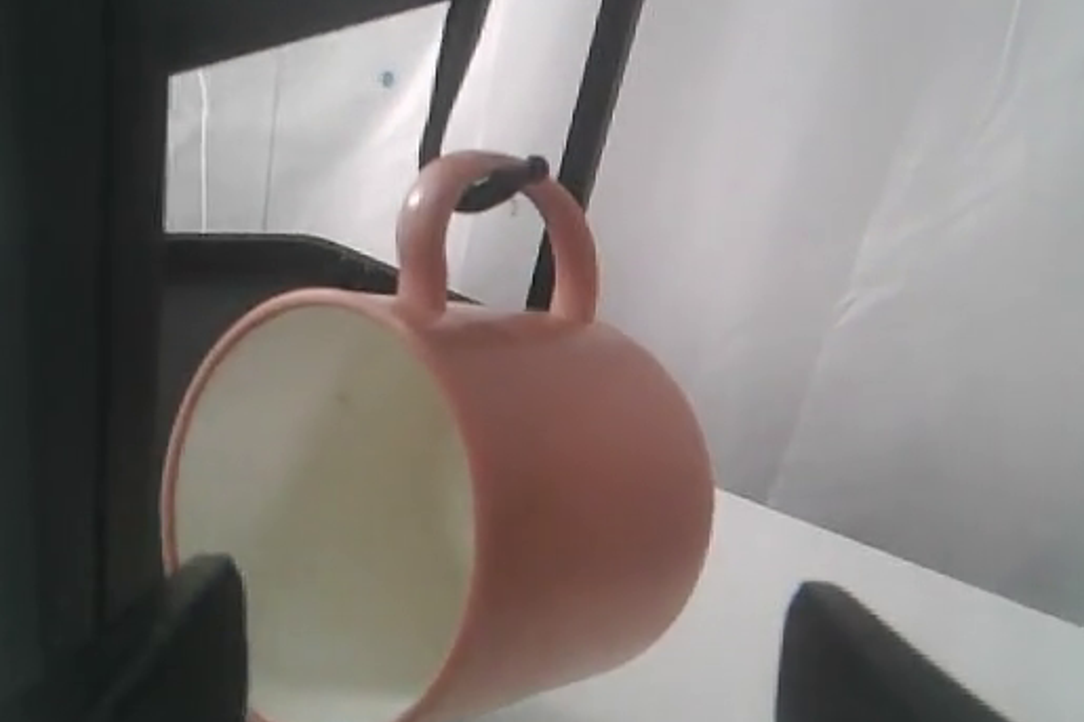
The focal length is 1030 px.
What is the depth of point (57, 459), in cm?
13.1
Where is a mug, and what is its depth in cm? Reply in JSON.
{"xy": [502, 558], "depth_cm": 17.5}
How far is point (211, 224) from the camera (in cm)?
80.7
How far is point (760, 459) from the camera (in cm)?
71.2
